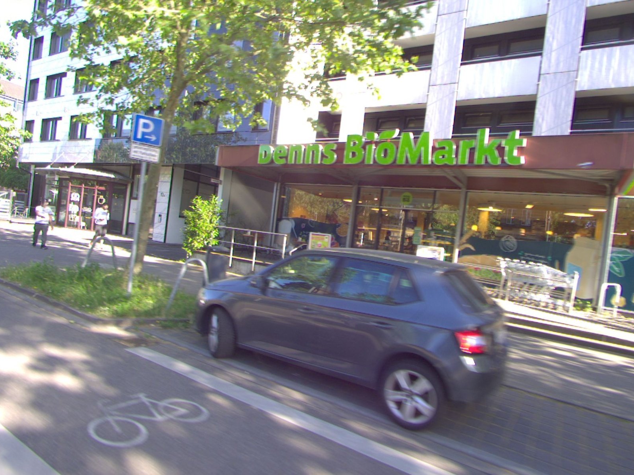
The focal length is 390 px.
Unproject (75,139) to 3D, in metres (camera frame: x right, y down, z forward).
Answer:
(-16.32, -6.39, 27.15)

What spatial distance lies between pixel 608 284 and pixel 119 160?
24092mm

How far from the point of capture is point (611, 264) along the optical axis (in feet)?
34.4

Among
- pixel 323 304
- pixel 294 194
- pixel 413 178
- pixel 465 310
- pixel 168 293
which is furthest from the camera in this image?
pixel 294 194

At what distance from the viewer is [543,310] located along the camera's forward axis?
32.0 ft

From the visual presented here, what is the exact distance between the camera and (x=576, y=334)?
792 cm

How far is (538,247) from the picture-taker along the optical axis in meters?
11.5

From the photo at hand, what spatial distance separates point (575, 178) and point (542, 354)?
4756 mm

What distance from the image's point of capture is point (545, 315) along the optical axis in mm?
9010

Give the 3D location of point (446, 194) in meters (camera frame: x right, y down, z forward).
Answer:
(4.71, -1.49, 14.10)

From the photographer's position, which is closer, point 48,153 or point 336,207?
point 336,207

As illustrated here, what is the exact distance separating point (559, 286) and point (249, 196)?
21.3 m

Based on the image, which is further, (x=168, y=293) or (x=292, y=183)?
(x=292, y=183)

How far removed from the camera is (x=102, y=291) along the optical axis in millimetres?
6530

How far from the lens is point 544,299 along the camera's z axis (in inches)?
403

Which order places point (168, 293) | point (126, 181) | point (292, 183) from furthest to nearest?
point (126, 181), point (292, 183), point (168, 293)

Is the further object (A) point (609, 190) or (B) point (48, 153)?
(B) point (48, 153)

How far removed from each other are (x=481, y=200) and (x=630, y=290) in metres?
5.40

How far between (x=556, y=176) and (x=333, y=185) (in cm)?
812

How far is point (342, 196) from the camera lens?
18.3m

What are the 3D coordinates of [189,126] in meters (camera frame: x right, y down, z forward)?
(-1.86, -1.57, 5.83)

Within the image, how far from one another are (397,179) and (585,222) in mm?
8958

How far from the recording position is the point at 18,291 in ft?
22.9
